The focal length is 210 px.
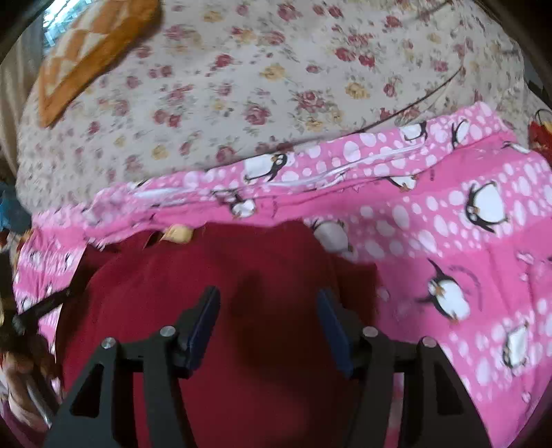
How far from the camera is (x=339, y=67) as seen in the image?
0.583 ft

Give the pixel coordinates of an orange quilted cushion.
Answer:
(86,52)

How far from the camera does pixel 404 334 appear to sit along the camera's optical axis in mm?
115

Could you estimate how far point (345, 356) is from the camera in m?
0.07

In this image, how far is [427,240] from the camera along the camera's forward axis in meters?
0.15

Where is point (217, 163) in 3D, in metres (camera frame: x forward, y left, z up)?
(0.231, 0.057, 0.083)

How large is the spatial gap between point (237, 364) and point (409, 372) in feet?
0.30

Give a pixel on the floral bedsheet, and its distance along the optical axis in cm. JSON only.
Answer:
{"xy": [276, 86], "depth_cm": 20.0}

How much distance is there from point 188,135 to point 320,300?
0.792ft

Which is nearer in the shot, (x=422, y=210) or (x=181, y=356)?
(x=181, y=356)

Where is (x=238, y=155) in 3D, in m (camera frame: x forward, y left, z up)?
(0.225, 0.032, 0.090)

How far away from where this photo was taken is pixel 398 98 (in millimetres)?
169

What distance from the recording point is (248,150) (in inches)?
8.74

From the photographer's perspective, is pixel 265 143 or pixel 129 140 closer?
pixel 265 143

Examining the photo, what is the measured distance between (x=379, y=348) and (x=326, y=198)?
17.6cm

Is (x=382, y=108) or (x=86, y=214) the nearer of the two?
(x=382, y=108)

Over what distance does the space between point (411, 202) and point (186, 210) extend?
0.26 meters

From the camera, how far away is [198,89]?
0.721 ft

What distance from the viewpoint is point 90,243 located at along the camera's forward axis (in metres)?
0.34
